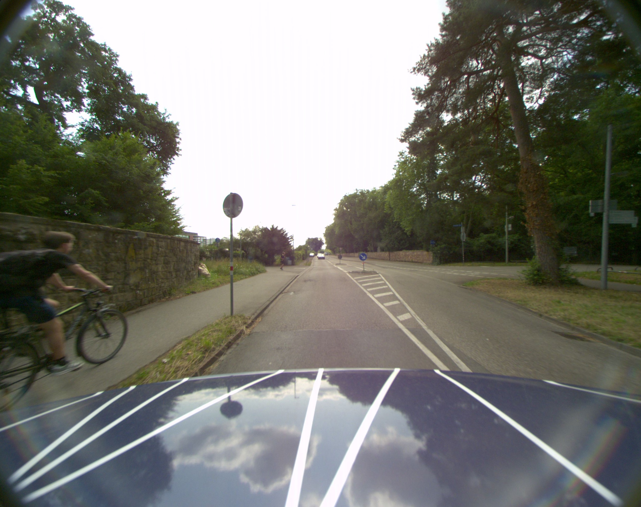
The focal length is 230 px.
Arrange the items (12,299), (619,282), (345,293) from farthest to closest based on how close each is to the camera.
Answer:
(619,282)
(345,293)
(12,299)

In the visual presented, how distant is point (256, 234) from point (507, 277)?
24.7 m

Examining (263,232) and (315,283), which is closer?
(315,283)

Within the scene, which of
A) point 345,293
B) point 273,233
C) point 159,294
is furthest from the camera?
point 273,233

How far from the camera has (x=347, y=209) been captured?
247ft

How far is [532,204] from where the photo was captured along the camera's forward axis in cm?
1018

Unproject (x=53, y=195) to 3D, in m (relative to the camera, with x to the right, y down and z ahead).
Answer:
(-13.61, -3.05, 11.41)

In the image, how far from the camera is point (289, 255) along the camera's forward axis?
98.9 ft

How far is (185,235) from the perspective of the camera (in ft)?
58.5

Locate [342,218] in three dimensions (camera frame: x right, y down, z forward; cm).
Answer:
(698, -1260, 7601)

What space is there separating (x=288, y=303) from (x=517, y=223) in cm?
2933

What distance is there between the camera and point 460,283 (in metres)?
13.3

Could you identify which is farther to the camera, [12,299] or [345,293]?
[345,293]

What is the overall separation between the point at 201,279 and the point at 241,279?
85.0 inches

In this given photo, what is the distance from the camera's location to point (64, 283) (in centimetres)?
248

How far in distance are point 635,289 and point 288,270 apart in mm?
20418

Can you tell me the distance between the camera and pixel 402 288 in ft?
35.1

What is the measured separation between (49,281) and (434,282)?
1508 centimetres

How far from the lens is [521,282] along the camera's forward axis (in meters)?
12.1

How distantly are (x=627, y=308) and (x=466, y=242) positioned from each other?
19023 millimetres

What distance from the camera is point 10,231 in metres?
3.32

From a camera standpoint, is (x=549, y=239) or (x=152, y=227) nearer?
(x=549, y=239)

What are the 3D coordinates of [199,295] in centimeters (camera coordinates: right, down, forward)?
(-454, 146, 838)
